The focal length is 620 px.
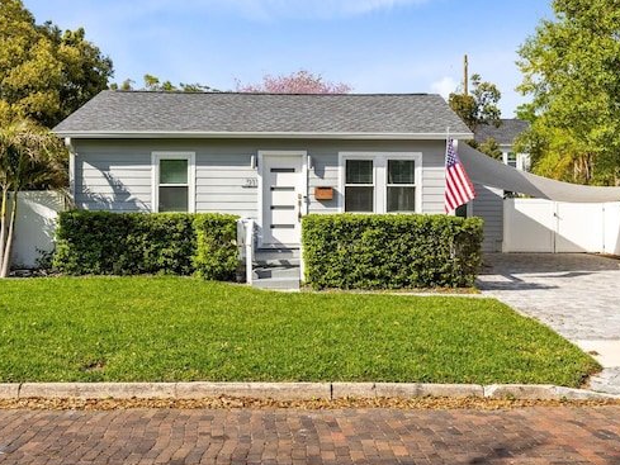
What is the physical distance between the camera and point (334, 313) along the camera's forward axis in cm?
862

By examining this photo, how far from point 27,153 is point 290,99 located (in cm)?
657

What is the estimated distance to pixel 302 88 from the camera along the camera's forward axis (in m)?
35.5

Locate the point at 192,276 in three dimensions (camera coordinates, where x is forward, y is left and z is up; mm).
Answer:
(12088, 2282, -857)

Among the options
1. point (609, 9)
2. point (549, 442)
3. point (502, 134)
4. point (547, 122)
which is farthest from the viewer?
point (502, 134)

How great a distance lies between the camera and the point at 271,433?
4889mm

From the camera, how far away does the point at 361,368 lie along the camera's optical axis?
618cm

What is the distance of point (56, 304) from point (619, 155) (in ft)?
48.7

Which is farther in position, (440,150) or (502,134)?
(502,134)

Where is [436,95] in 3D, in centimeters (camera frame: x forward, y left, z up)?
(1616, -335, 362)

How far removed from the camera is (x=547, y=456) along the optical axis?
4318 millimetres

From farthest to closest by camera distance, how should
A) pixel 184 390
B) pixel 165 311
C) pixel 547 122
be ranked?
pixel 547 122 → pixel 165 311 → pixel 184 390

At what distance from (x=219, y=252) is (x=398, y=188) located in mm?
4641

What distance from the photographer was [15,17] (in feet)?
77.6

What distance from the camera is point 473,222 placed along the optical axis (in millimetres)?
11210

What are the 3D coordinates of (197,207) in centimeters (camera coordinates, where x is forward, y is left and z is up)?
(1406, 255, 58)

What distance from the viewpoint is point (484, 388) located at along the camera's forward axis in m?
5.90

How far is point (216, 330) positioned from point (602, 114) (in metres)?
13.5

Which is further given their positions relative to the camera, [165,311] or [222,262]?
[222,262]

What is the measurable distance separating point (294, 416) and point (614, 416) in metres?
2.79

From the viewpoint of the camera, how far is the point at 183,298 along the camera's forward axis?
9.54m

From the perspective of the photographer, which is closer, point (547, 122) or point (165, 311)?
point (165, 311)

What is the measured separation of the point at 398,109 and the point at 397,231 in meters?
5.09
